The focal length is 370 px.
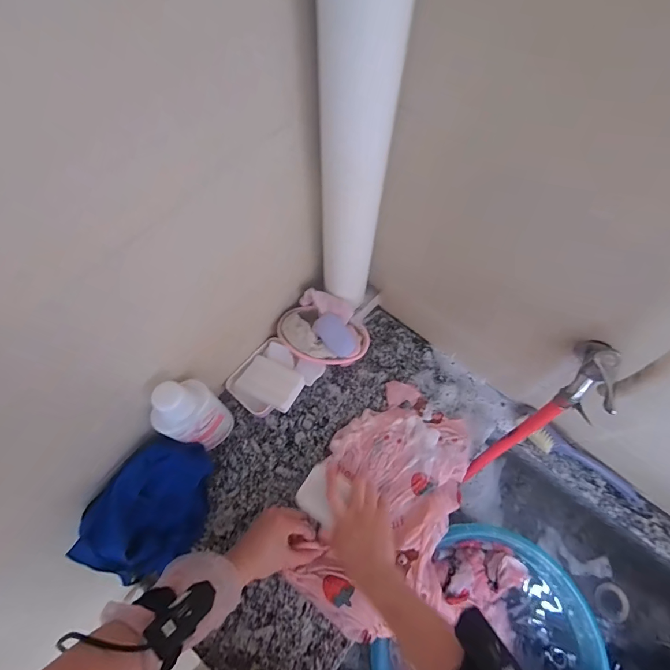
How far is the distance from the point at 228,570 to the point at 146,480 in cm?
16.0

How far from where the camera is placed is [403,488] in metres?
0.597

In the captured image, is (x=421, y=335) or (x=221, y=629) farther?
(x=421, y=335)

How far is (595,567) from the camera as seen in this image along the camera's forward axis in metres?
0.674

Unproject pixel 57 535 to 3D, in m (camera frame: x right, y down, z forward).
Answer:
(-0.368, 0.265, 0.497)

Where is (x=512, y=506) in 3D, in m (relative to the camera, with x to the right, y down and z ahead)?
(0.341, 0.329, 0.719)

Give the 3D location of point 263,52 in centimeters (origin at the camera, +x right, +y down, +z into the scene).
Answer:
(-6.5, -25.6, 34.0)

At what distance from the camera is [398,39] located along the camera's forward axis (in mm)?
298

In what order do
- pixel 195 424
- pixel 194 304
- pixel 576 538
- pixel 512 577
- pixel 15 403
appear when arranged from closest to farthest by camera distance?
pixel 15 403 → pixel 194 304 → pixel 195 424 → pixel 512 577 → pixel 576 538

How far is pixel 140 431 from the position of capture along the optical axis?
0.514 metres

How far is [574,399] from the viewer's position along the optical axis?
446mm

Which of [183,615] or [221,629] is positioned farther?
[221,629]

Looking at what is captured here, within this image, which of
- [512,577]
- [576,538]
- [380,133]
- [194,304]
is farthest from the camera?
[576,538]

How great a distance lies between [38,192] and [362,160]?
0.285 m

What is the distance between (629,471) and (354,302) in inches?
33.14

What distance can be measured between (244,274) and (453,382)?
1.378ft

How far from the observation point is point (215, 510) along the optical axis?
1.922 ft

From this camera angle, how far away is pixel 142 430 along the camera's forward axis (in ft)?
1.698

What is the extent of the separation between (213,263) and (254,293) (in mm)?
105

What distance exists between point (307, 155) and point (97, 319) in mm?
290

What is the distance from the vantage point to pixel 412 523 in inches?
23.03

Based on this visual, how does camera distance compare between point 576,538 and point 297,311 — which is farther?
point 576,538

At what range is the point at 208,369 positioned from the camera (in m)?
0.562
